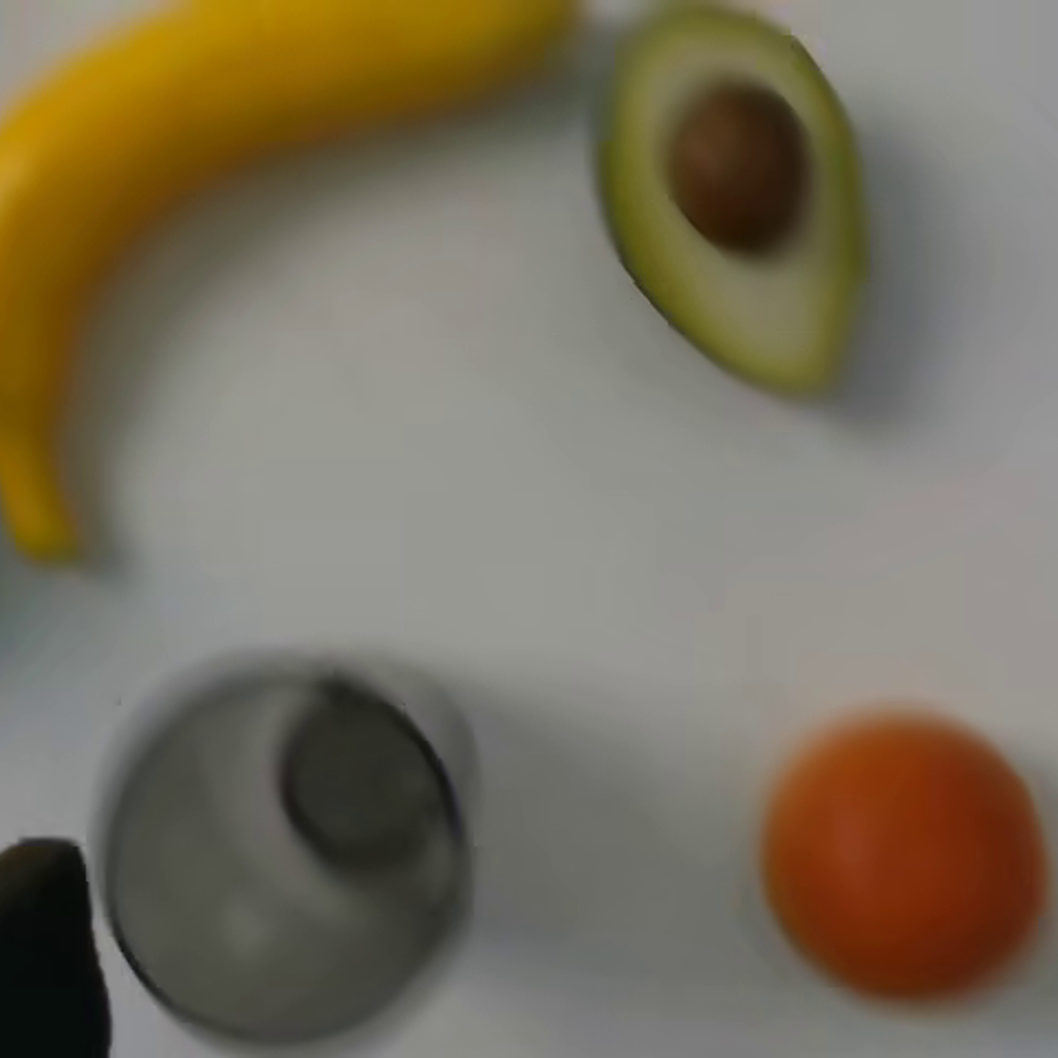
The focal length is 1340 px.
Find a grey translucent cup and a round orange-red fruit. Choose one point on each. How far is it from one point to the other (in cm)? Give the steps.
Grey translucent cup: at (289, 847), depth ≈ 29.9 cm
Round orange-red fruit: at (904, 847), depth ≈ 31.4 cm
Difference across the image ≈ 14.0 cm
Depth difference = 31.4 − 29.9 = 1.5 cm
Distance = √(difference across the image² + depth difference²) = √(14.0² + 1.5²) = 14.1 cm
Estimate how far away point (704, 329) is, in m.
0.346
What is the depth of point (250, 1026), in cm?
26.6
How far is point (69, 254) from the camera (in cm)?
35.0
